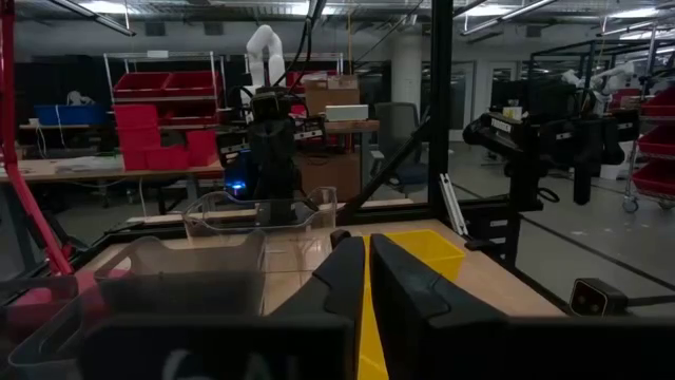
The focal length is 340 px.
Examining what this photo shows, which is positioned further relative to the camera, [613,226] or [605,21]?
[605,21]

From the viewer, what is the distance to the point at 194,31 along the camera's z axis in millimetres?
4691

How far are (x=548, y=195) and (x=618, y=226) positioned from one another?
320.9 centimetres

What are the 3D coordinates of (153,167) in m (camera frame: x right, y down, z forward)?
(-1.198, -0.168, 2.179)

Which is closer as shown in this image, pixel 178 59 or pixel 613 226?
pixel 613 226

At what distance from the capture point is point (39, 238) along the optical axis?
0.480 meters

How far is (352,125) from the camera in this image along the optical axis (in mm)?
2740

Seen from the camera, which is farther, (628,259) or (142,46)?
(142,46)

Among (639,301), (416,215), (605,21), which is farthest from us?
(605,21)

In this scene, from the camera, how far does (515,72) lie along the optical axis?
5112 mm

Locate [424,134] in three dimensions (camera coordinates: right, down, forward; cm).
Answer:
(19.8, -13.8, 80.2)

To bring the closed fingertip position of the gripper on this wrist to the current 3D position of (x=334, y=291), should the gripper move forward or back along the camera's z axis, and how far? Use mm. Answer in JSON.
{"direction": "back", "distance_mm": 42}

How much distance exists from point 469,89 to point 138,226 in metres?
5.178

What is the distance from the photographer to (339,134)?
9.847 feet

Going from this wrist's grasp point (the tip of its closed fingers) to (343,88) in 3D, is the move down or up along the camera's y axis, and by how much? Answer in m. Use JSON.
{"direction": "up", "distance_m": 0.916}

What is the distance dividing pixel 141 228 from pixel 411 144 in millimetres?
662

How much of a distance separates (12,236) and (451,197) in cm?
346.8

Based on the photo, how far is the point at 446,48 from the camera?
76.1 cm

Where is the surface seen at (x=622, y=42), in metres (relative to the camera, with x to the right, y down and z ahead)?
(3.964, -2.112, 4.737)

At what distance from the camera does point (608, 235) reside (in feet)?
10.166

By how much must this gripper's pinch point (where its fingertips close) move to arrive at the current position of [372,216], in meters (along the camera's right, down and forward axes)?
(0.070, 0.038, 0.725)

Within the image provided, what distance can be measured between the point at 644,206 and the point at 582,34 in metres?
2.730

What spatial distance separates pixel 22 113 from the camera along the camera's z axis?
161.32 inches

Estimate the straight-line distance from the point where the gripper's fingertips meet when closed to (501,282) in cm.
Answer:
50.5

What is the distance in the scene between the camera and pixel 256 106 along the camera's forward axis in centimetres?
57.9

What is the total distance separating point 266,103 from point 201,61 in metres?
4.720

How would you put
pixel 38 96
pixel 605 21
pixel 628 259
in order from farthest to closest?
pixel 605 21, pixel 38 96, pixel 628 259
